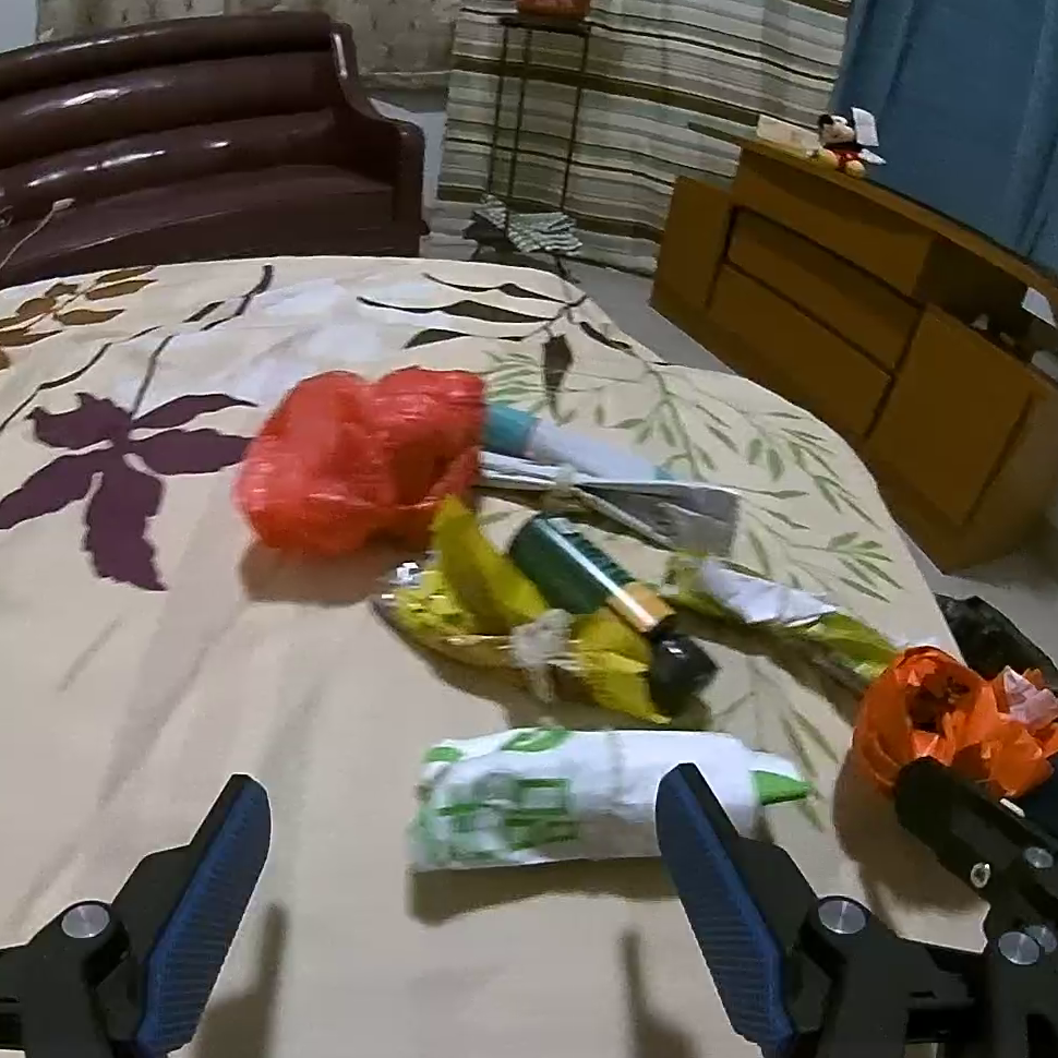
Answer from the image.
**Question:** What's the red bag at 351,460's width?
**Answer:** 1.9 in

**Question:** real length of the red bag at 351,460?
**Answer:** 2.9 in

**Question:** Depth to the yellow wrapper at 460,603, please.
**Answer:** 7.3 in

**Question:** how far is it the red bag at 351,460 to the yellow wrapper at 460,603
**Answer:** 2.0 in

